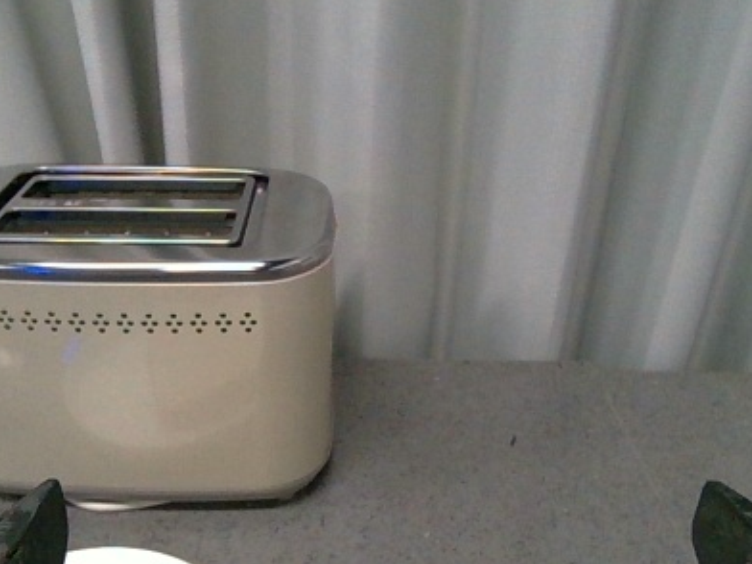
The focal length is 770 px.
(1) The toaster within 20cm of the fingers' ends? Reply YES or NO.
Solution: NO
